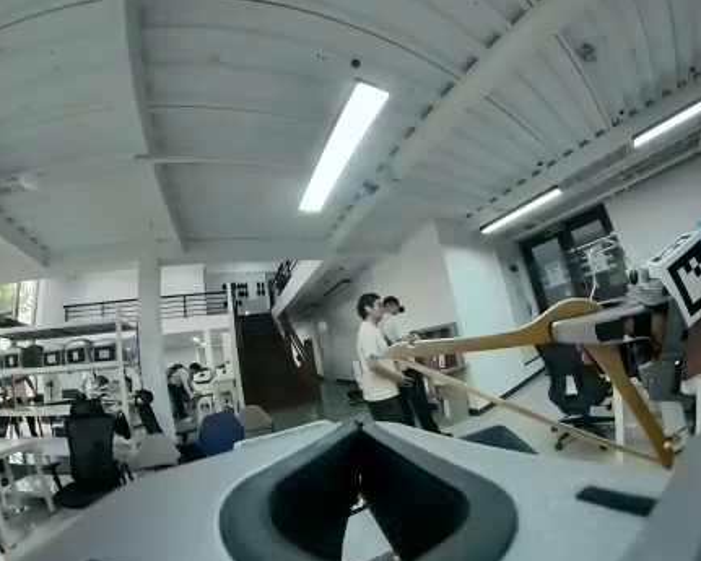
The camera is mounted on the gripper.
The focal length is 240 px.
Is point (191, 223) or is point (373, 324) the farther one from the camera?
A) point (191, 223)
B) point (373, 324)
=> A)
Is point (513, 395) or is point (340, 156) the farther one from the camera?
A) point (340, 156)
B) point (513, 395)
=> B)
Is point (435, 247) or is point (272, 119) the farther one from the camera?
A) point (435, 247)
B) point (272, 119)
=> A)
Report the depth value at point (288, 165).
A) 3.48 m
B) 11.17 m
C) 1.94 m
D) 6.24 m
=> C)
